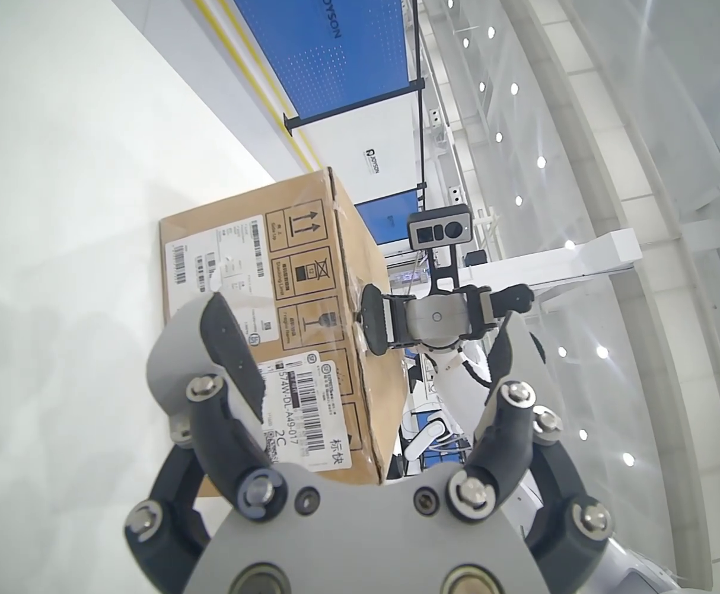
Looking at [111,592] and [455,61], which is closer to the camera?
[111,592]

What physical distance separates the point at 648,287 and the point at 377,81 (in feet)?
16.98

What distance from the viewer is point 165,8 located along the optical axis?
1.13 metres

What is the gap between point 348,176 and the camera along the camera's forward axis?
300.8 cm

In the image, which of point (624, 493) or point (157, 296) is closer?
point (157, 296)

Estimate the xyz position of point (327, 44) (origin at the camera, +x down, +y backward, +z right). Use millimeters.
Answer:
(-1600, -1750, -209)

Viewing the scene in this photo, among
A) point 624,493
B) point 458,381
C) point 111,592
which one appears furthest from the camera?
point 624,493

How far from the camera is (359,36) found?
172.0 cm

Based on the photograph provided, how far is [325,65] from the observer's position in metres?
1.87

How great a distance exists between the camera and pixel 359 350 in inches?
8.18

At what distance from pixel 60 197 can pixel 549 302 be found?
747.7cm

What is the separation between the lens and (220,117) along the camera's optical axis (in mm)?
1445

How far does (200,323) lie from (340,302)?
12.3 centimetres

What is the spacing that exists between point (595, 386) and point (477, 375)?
22.216ft

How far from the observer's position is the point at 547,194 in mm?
5569

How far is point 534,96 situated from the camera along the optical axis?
17.858 ft

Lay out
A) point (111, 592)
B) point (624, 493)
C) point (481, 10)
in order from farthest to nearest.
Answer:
1. point (481, 10)
2. point (624, 493)
3. point (111, 592)

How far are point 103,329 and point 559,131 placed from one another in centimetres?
704.9

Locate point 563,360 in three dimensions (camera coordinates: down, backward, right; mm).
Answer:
(1375, -5856, 4381)

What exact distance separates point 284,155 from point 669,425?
6.73 m

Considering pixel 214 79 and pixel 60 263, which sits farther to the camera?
pixel 214 79

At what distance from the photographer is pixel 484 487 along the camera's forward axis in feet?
0.19

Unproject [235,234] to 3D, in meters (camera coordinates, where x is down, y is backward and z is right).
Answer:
(-0.051, -0.230, -0.100)
